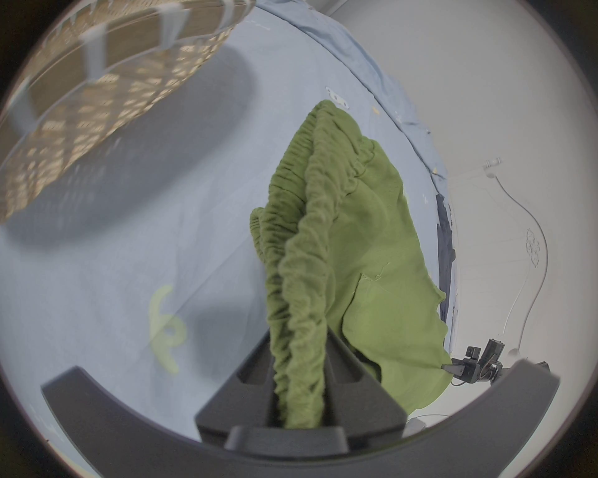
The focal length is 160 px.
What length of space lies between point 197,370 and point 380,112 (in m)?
0.579

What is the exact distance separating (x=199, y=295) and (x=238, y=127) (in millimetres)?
123

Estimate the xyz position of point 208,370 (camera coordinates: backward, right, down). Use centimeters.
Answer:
(-7.2, -5.4, 7.9)

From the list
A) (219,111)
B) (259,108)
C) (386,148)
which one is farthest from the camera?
(386,148)

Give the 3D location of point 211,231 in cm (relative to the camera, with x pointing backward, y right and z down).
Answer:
(-8.8, -5.1, -0.5)

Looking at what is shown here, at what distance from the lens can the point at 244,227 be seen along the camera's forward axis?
0.100 m

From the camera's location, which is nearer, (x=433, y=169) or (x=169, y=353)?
(x=169, y=353)

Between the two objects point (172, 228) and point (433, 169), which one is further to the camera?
point (433, 169)

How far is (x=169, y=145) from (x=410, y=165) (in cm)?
54.6

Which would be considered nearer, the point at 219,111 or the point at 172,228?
the point at 172,228

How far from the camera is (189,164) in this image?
0.084 meters

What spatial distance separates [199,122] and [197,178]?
0.048 m

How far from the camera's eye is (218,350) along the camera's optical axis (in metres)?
0.078

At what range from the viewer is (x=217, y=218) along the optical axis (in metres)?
0.091

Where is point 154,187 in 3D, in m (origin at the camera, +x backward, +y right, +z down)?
(-0.071, -0.083, -0.029)

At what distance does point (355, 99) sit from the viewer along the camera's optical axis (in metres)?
0.257

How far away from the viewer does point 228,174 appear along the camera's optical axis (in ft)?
0.322

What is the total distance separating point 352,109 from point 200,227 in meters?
0.310

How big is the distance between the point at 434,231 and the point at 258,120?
59.8cm

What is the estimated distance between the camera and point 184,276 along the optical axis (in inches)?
2.99

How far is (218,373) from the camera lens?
2.93 inches

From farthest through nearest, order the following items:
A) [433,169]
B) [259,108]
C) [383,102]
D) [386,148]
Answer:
[433,169] > [383,102] > [386,148] > [259,108]

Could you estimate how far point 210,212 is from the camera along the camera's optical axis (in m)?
0.089
